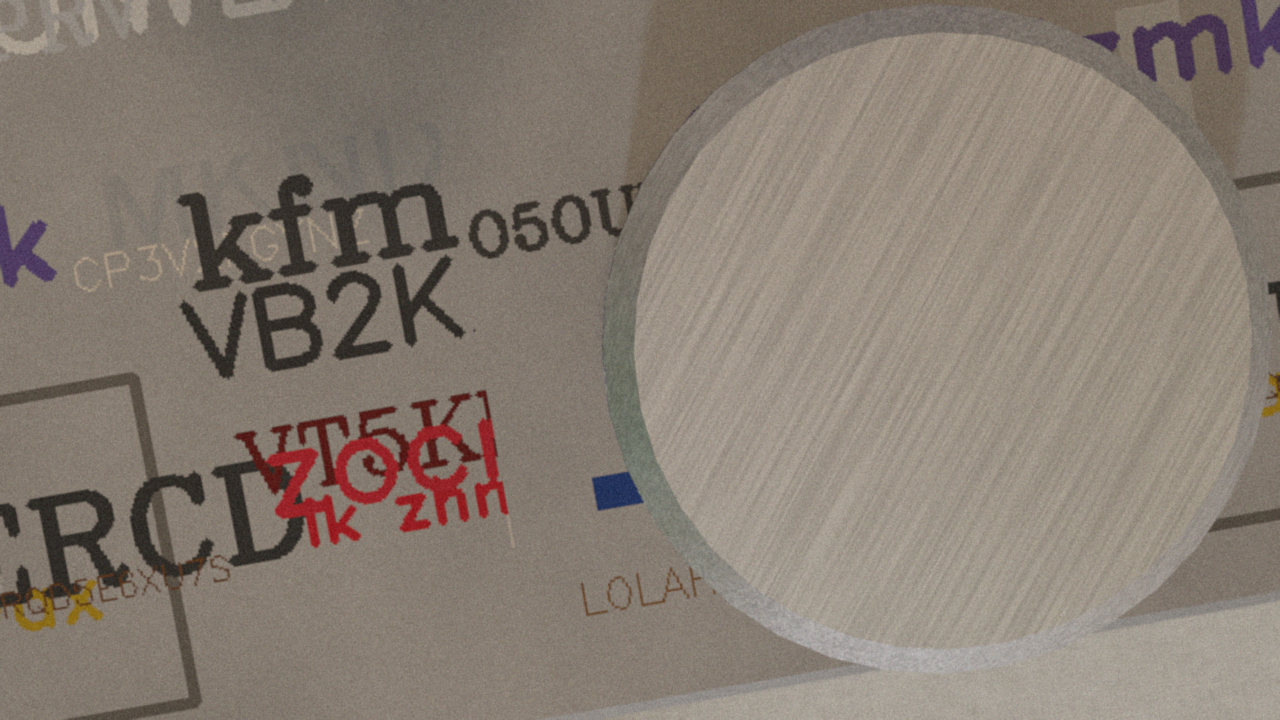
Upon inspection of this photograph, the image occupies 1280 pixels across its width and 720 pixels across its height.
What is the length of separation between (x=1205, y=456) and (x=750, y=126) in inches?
2.77

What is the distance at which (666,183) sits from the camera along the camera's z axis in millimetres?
215

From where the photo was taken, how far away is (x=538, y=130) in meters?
0.248

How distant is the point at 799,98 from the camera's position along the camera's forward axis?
0.213 m

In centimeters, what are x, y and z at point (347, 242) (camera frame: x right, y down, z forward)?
(-4.2, -1.7, 24.9)

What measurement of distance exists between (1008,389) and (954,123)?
34 millimetres

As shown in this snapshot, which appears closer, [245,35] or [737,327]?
[737,327]

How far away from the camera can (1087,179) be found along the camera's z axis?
0.214 meters

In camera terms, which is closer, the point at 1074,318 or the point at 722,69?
the point at 1074,318

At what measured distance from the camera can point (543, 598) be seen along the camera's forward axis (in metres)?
0.252

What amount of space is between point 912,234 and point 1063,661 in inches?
32.38

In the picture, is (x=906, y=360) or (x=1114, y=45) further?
(x=1114, y=45)

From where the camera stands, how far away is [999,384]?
21.5cm

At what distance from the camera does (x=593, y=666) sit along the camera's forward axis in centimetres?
25.3

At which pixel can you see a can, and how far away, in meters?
(936, 338), 0.215 meters

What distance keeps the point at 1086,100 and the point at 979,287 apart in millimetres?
26

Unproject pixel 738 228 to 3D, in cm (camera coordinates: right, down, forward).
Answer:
(1.2, -1.6, 21.4)

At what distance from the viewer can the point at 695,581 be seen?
252 millimetres
